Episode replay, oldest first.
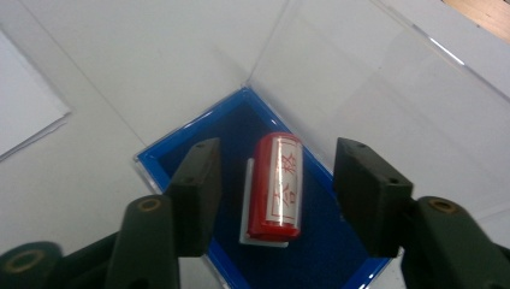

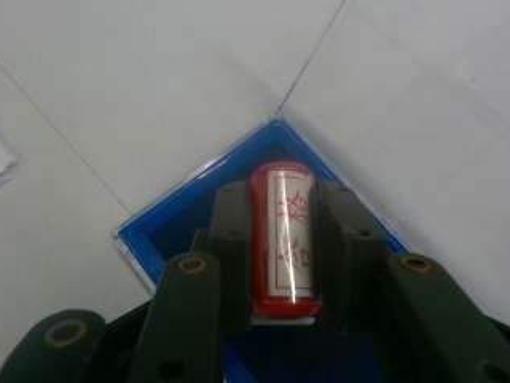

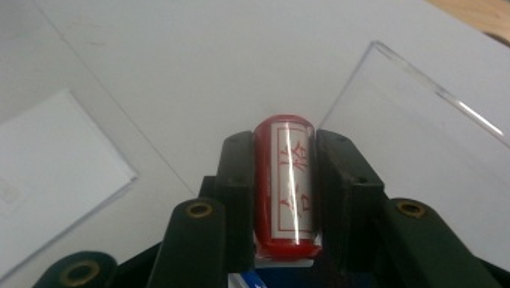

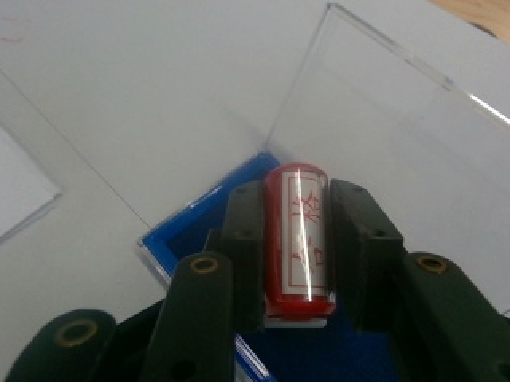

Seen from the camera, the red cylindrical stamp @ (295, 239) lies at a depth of 3.4 inches.
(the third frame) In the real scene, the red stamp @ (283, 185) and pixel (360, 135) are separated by 6.9 inches, point to point.
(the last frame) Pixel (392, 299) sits 2.9 inches from the camera.
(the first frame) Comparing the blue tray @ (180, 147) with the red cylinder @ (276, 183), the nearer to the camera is the red cylinder.
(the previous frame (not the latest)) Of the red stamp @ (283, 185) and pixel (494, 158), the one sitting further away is pixel (494, 158).
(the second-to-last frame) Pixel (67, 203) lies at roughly 8.3 inches from the camera.
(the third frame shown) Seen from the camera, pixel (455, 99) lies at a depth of 10.3 inches.
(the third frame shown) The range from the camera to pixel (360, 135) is 9.6 inches.
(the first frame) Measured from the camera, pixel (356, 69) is 8.3 inches away.
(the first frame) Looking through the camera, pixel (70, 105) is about 6.9 inches away.
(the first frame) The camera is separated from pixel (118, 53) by 7.7 inches.
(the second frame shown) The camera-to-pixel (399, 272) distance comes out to 2.7 inches.
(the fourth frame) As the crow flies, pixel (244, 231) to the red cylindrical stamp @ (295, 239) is 0.6 inches.
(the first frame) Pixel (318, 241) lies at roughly 5.6 inches from the camera.
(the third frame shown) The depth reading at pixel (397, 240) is 2.4 inches.
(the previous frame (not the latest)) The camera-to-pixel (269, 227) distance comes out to 3.3 inches.
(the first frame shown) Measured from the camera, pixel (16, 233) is 5.6 inches away.
